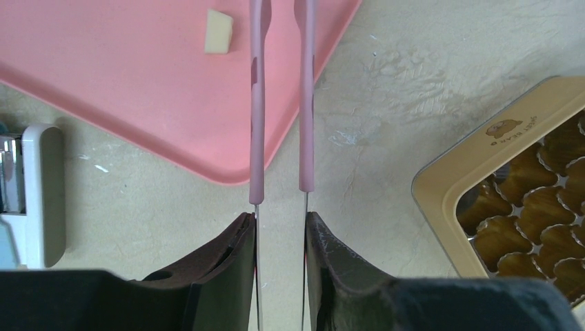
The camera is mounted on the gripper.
Toward the gold gridded box located at column 508, row 230, does the pink tray located at column 104, row 56 need to move up or down in the image?
down

In the photo, is the pink tray located at column 104, row 56 further right or further left than the gold gridded box located at column 508, row 230?
left

